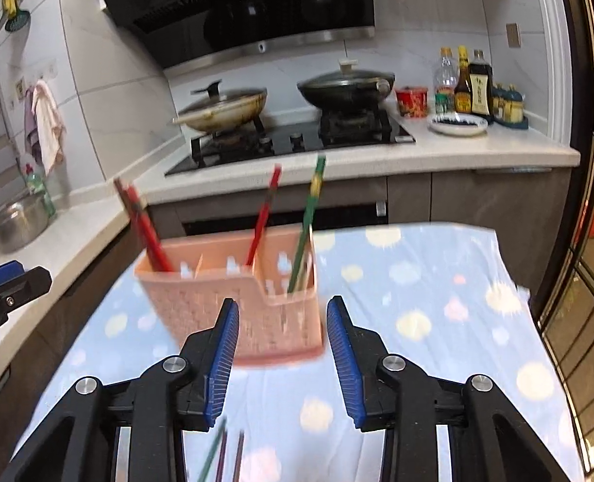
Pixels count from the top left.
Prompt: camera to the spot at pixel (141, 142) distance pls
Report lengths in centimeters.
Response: Estimated at 98.6 cm.

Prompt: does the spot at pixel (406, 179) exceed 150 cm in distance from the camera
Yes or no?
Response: no

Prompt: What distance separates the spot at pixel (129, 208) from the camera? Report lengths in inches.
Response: The spot at pixel (129, 208) sits about 11.9 in away.

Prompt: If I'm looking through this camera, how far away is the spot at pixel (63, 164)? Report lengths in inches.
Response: Around 30.5 in.

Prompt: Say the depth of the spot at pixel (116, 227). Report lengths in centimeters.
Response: Depth: 67.7 cm.

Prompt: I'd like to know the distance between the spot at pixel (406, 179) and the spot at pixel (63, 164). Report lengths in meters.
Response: approx 1.073 m

